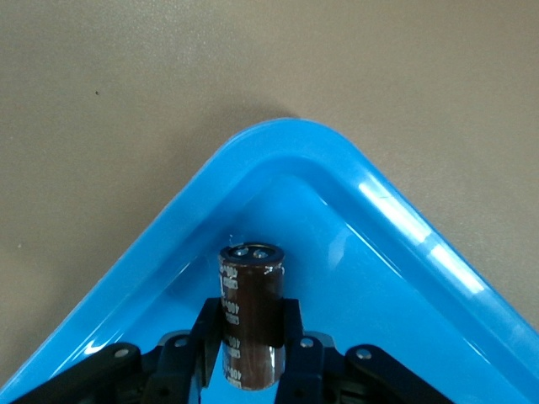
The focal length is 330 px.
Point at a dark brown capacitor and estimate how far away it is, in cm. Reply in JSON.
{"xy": [251, 271], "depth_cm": 13.3}
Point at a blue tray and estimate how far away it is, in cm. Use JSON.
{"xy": [375, 278], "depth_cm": 16.3}
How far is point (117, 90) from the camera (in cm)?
14.9
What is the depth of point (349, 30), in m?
0.14
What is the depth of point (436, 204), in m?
0.16
